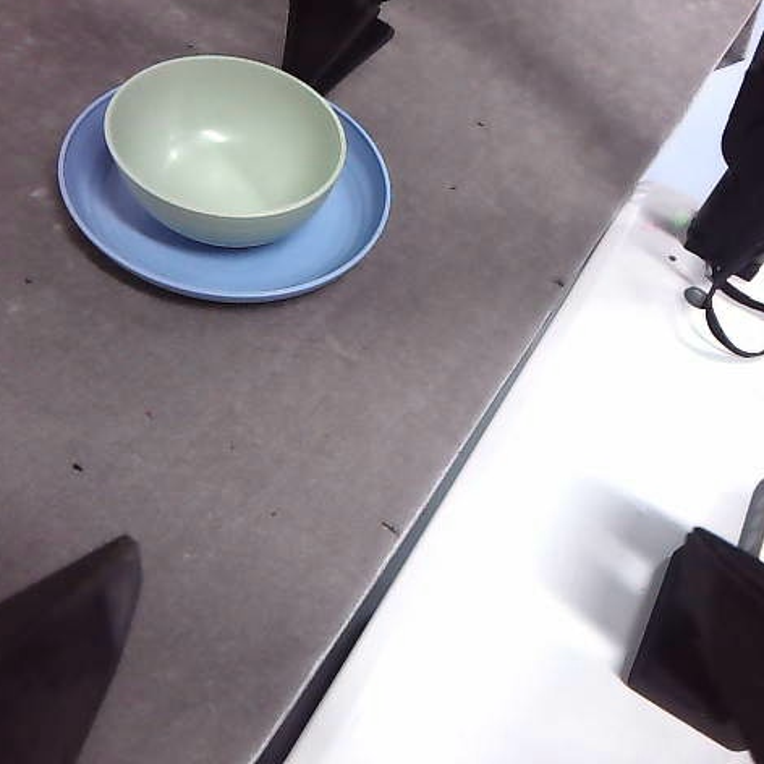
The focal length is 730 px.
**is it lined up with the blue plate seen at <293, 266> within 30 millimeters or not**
no

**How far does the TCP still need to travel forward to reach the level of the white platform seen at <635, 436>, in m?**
0.303 meters

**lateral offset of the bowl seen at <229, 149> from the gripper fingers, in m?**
left by 0.124 meters

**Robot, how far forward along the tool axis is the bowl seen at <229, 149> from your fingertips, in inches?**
15.9 inches

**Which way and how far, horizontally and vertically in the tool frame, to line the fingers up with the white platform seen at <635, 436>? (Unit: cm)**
right by 13.3 centimeters, then down by 12.1 centimeters

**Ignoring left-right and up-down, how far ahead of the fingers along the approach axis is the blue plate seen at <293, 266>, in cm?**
34.7 centimeters

